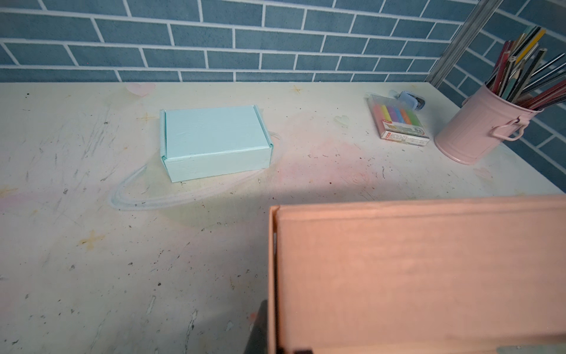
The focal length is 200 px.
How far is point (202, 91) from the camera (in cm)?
43.0
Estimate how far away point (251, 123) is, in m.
0.323
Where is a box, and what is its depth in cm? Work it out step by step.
Location: (215, 142)
Opposite edges: (160, 146), (271, 140)
Size in pixels = √((271 − 160)² + (146 − 140)²) = 111 px
Real size ≈ 15.4 cm
Depth = focal length × real size / size in pixels = 200 × 15.4 / 111 = 27.7 cm
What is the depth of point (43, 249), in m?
0.221
